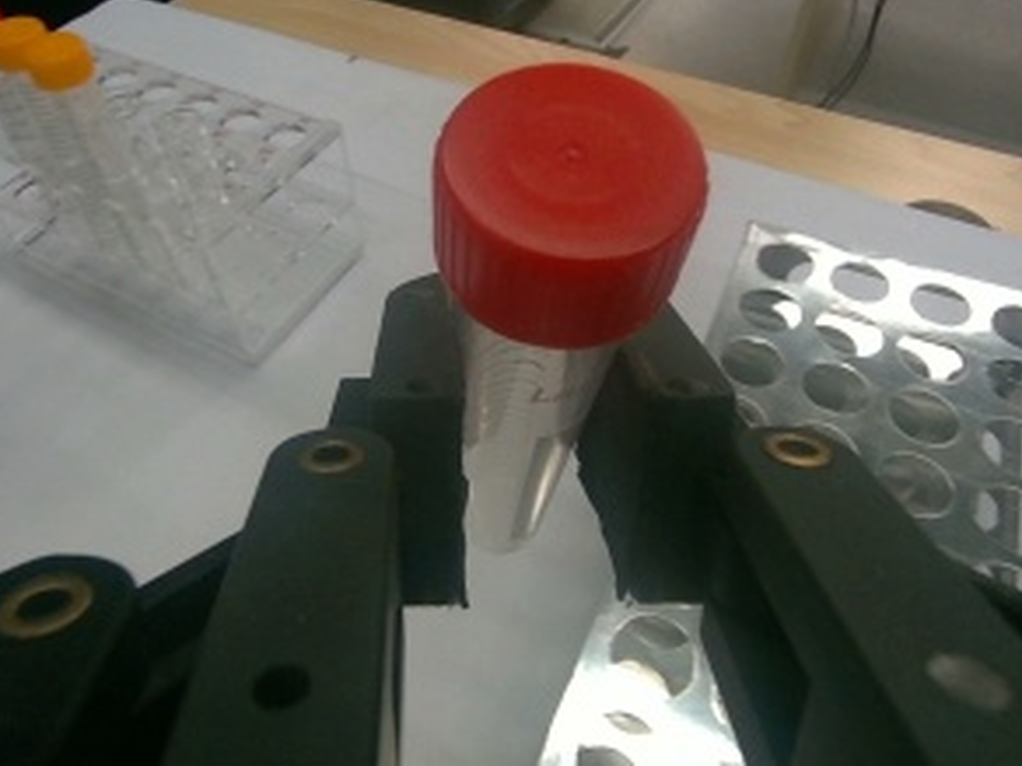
gripper aperture needed for the orange cap at (61, 57)? Say it as you would aloud. -> two centimetres
Check which of the orange cap at (61, 57) and the red cap at (572, 166) is farther from the camera. -> the orange cap
Planning a pinch grasp: is the red cap at (572, 166) narrower than the 4 centimetres finger gap? -> yes
